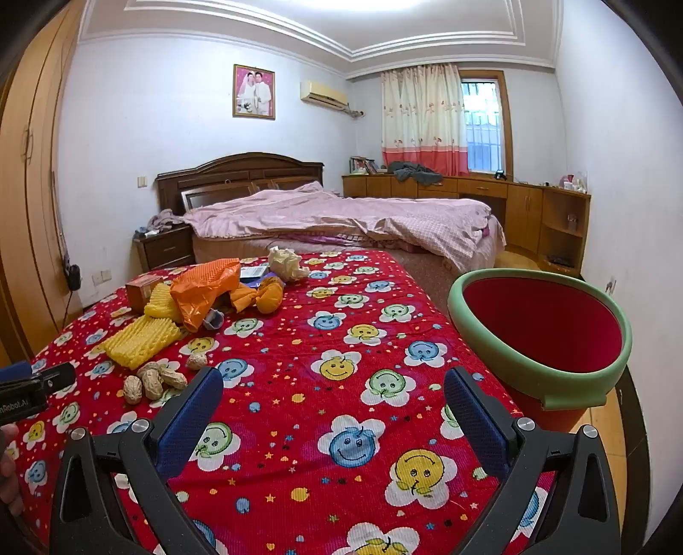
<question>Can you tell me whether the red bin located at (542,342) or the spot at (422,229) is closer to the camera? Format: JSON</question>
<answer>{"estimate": "red bin located at (542,342)"}</answer>
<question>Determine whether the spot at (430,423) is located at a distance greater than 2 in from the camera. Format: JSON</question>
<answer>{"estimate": true}</answer>
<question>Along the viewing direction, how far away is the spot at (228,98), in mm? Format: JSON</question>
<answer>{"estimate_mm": 1939}</answer>
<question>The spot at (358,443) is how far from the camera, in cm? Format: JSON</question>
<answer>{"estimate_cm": 13.1}</answer>
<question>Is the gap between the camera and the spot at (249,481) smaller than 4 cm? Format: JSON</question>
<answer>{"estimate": false}</answer>
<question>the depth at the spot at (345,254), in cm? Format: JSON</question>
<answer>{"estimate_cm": 49.7}</answer>
